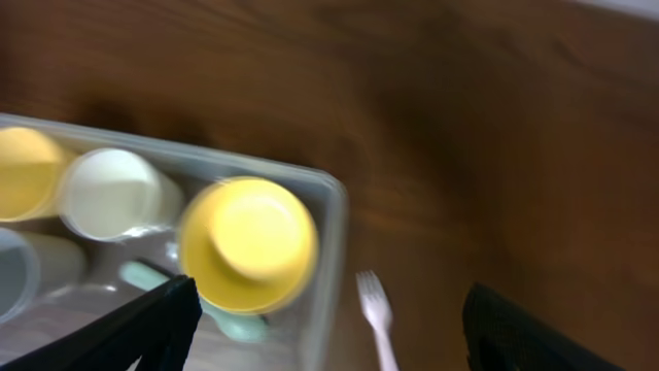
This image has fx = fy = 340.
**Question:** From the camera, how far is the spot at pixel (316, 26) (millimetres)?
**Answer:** Maybe 403 mm.

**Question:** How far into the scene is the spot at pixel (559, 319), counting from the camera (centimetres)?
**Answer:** It's about 37.4 cm away.

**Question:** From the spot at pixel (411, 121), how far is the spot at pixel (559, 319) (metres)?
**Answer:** They're about 0.281 m apart.

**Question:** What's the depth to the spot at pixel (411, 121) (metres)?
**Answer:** It's 0.395 m away.

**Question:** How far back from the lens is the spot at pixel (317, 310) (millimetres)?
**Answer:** The camera is 355 mm from the spot at pixel (317, 310).

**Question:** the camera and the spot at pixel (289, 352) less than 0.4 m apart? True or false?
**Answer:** True

